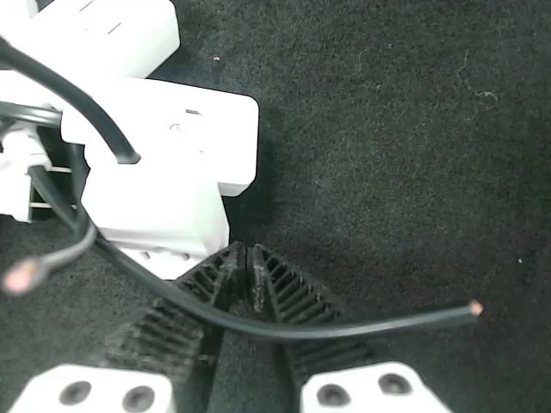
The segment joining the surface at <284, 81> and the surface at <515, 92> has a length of 83 mm.
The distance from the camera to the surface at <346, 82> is 141 mm.
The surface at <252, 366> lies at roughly 132 mm from the camera.
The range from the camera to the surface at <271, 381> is 133 mm.
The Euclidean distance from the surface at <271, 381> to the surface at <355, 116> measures 97 mm.
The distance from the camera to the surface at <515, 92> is 142 mm.
